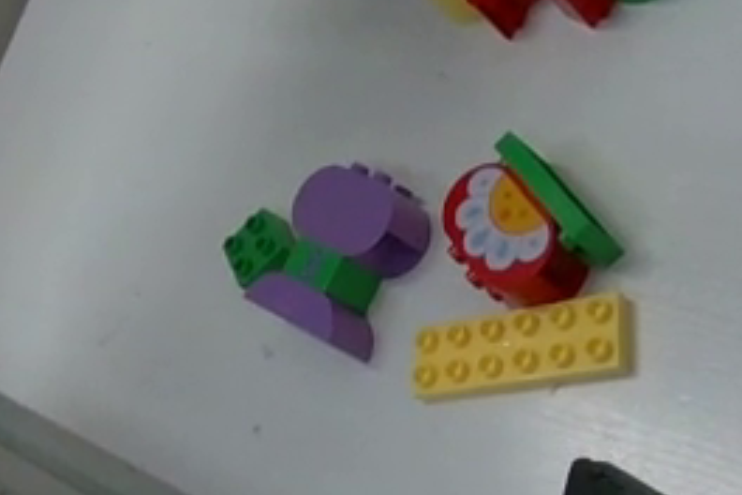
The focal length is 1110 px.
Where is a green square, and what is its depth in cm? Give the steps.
Position in the image: (541, 181)
Edges: (501, 139), (610, 263)
Size in pixels = sqrt((610 - 501)^2 + (263 - 139)^2) = 165 px
Real size: about 6.9 cm
Depth = focal length * real size / size in pixels = 1110 * 6.9 / 165 = 46.4 cm
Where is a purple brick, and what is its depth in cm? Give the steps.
Position in the image: (279, 293)
Edges: (259, 282), (372, 345)
Size in pixels = sqrt((372 - 259)^2 + (345 - 282)^2) = 129 px
Real size: about 6.2 cm
Depth = focal length * real size / size in pixels = 1110 * 6.2 / 129 = 53.3 cm
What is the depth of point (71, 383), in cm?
65.7
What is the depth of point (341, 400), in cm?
51.6
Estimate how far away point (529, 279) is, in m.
0.433
